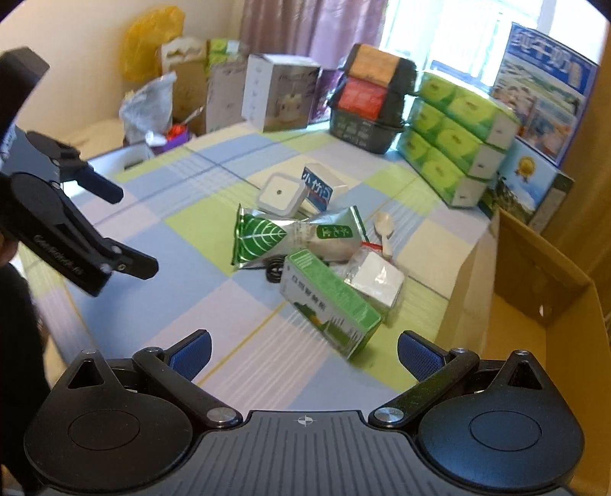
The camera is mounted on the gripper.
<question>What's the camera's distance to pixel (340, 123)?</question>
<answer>It's about 65.5 centimetres away.</answer>
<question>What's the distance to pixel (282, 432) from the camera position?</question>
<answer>I'd say 5.2 centimetres.</answer>
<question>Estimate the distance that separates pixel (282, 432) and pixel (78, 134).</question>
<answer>About 182.8 centimetres.</answer>
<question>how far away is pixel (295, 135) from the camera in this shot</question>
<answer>About 65.7 centimetres.</answer>
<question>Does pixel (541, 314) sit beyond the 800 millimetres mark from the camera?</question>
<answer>No.</answer>
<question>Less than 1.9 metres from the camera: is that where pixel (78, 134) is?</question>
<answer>Yes.</answer>
